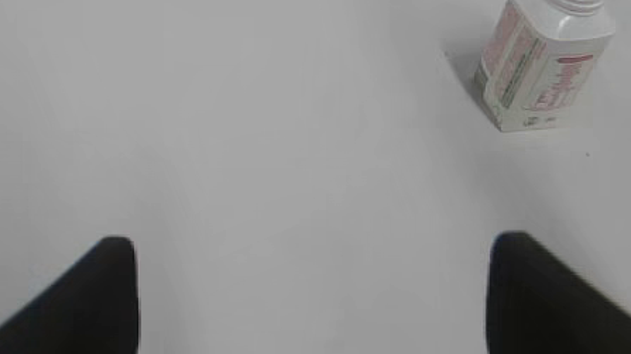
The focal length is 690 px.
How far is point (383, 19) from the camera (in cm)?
47.5
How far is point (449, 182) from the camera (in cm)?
38.2
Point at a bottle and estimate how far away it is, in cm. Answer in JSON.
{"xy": [555, 28], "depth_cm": 36.5}
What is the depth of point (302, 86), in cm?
42.1
